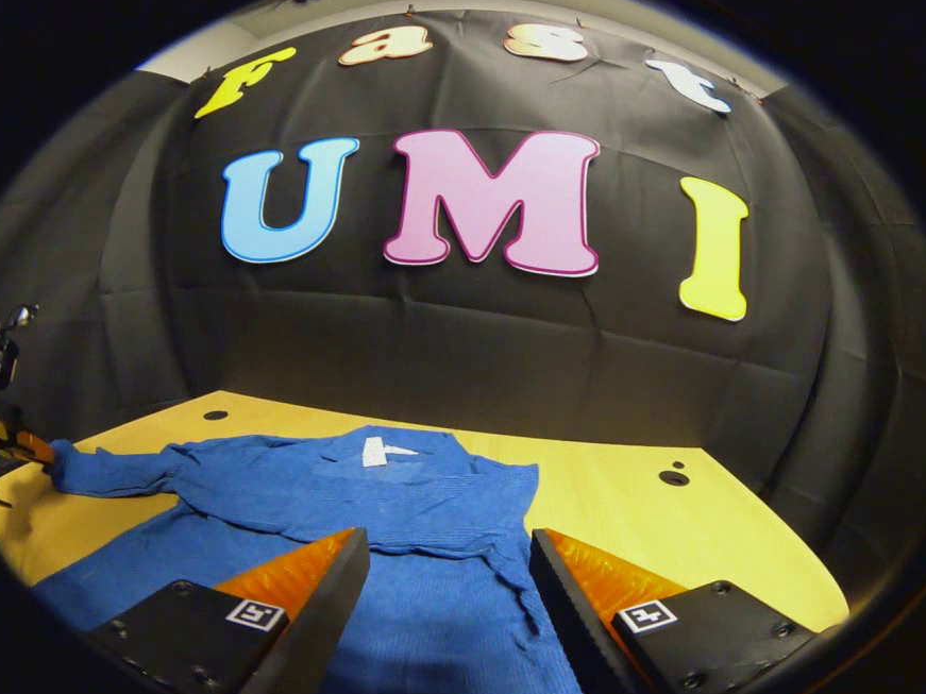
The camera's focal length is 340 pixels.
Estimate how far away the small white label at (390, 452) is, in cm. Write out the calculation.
Actual span ≈ 8.0 cm
Opposite edges: (363, 452), (417, 452)
Apparent span = 417 − 363 = 54 px
Distance from the camera = focal length × actual span / apparent span = 340 × 8.0 / 54 = 50.4 cm
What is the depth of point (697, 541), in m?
0.273
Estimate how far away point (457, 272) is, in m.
0.521
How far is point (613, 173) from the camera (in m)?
0.405
